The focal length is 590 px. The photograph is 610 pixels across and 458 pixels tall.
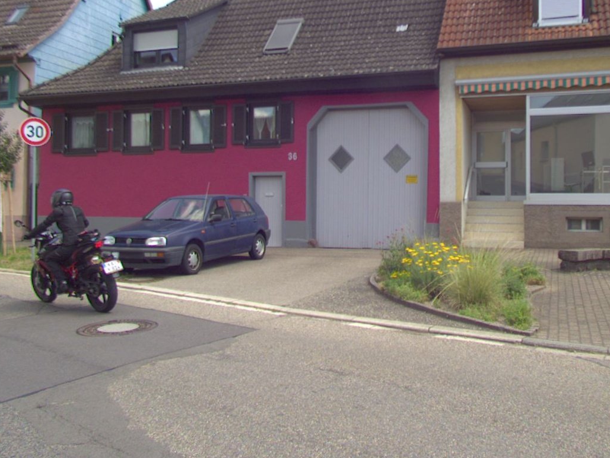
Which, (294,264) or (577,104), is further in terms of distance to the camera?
(577,104)

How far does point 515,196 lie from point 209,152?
8662 millimetres

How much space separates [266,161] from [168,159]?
317 centimetres

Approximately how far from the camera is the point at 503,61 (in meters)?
13.8

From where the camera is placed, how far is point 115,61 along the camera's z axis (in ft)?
63.6

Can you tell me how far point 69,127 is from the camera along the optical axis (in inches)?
748

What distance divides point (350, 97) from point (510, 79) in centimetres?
407

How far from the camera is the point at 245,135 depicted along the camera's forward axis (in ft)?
54.1

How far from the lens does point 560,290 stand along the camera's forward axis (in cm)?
843

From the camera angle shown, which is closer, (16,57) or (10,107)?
(16,57)

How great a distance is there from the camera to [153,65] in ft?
59.6

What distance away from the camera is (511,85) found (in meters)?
13.6

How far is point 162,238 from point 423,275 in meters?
4.76

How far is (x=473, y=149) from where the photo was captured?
53.4 feet

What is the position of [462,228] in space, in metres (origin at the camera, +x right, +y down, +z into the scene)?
(3.87, -0.02, 14.27)

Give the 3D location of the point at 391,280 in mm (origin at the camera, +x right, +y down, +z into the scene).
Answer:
(1383, 781, 9362)

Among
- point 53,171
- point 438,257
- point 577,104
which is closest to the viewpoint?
point 438,257

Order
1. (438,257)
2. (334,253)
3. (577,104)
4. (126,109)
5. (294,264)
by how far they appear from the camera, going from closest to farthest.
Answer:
(438,257) → (294,264) → (334,253) → (577,104) → (126,109)

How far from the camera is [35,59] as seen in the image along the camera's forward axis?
64.5 feet

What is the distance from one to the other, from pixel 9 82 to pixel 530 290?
1852 cm

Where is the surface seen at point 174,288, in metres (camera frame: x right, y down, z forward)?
(-2.02, 0.90, 9.49)

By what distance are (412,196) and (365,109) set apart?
2.58 meters

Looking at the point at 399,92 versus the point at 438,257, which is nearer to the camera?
the point at 438,257
